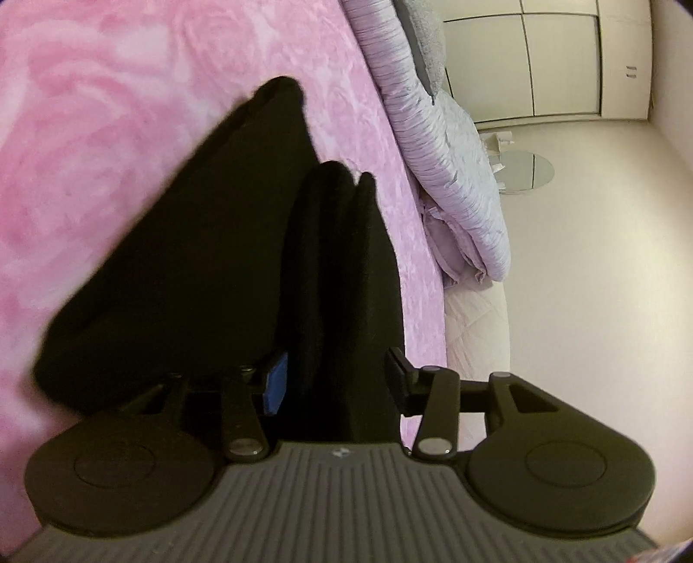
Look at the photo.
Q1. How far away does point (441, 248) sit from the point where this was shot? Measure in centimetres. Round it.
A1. 117 centimetres.

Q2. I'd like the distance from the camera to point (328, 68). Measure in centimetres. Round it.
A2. 40 centimetres.

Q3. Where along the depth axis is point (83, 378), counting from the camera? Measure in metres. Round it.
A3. 0.08 metres.

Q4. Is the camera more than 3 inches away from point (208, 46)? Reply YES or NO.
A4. YES.

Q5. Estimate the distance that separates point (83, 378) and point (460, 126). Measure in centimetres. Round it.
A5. 137 centimetres.

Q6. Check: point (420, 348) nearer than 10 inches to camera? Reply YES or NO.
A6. NO.

